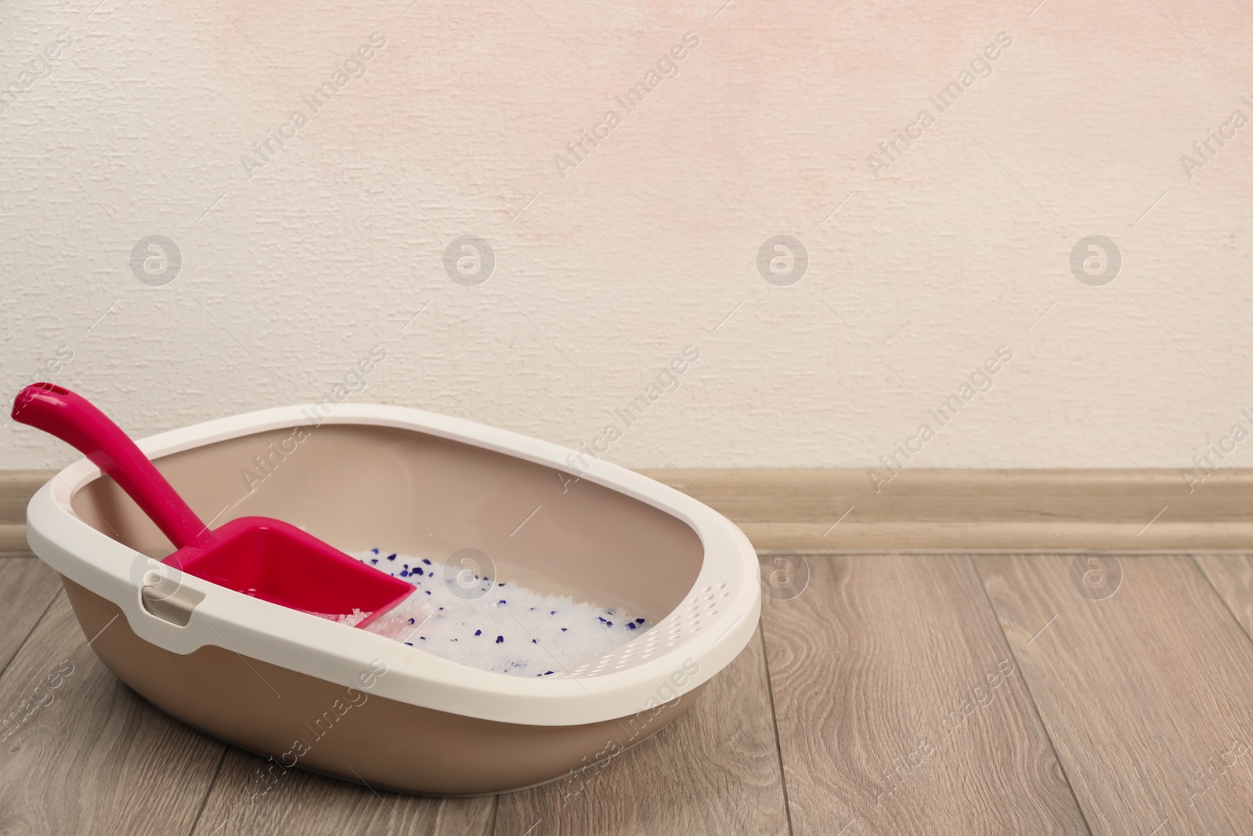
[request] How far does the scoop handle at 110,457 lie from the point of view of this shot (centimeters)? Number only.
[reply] 87.9
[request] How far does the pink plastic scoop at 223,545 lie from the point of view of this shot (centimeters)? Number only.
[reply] 91.5
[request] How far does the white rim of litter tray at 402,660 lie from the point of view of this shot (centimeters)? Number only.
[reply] 73.2
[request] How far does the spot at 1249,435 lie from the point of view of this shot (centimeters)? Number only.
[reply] 114.6
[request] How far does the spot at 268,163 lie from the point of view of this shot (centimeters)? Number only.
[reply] 105.5
